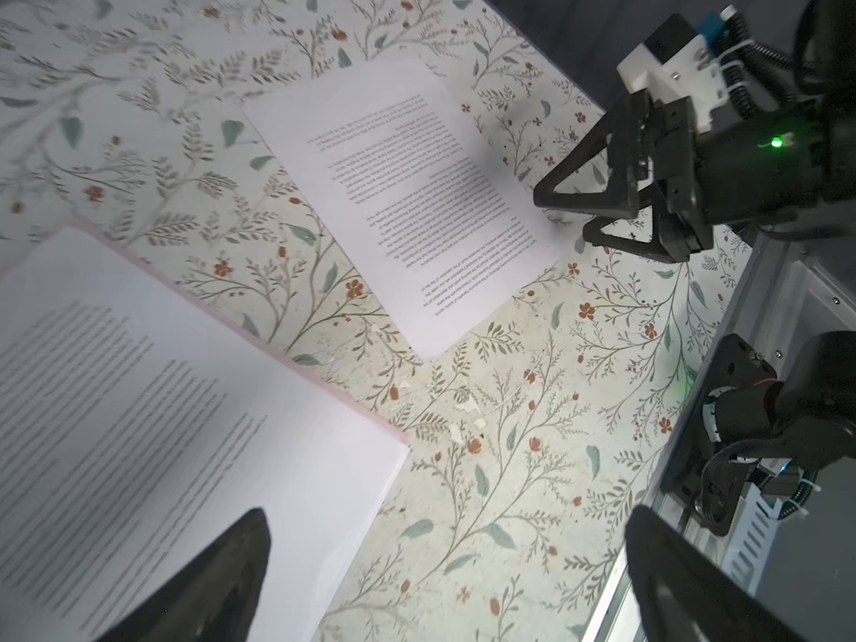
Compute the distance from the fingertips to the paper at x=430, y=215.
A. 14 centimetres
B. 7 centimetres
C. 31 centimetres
C
